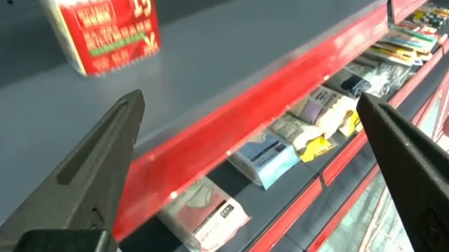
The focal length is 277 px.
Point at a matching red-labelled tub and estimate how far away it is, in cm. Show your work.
Position in the image: (97, 11)
Opposite edges: (51, 20), (155, 6)
Span in the image = √((155 - 51)² + (20 - 6)²) = 105 px
Actual span ≈ 8.4 cm
Depth = focal length · actual span / span in the image = 277 · 8.4 / 105 = 22.2 cm
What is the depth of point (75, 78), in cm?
25.3
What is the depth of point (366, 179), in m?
1.094
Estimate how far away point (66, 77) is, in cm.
25.6
